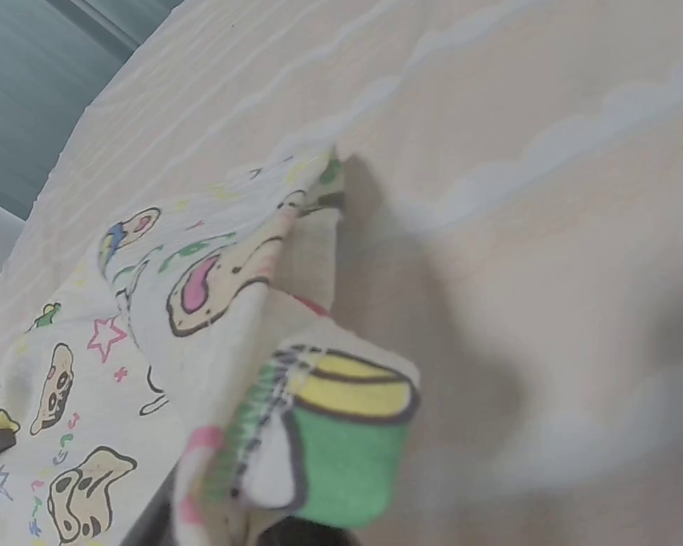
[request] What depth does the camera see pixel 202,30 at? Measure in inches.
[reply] The depth is 17.8 in.
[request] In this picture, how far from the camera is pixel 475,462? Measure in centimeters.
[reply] Approximately 8.5 cm.
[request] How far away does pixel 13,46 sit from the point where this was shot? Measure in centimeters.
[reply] About 95.2 cm from the camera.
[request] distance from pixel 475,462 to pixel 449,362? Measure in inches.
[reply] I get 1.0 in.
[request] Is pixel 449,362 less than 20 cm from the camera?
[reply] yes
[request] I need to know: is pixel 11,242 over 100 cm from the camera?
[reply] yes
